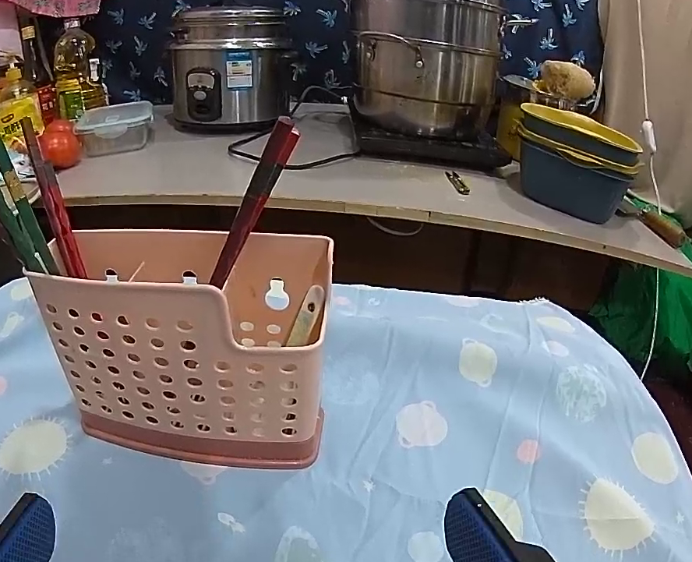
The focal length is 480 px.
1. quick q: point column 583, row 97 under 48 cm from the cam? Return a boolean.
false
2. Could you estimate how far point column 320, row 167 is from the camera? I need it in cm. Round it.
77
3. Measure point column 241, row 556 to point column 630, row 283, straight line. I need it in cm. Round it.
86
4. How far from point column 320, row 167 is point column 427, row 14? I need it in cm. Round it.
32
5. Which is more close to camera, point column 630, row 283 or point column 427, row 14?
point column 427, row 14
6. How much is the distance from point column 583, row 97 to point column 285, row 555? I need it in cm. Round it.
97
7. Hey, which is nearer the camera, point column 241, row 556 or point column 408, row 484?
point column 241, row 556
8. Checking: how far is point column 285, row 555 from my camera right now? I need it in cm. Round it.
26
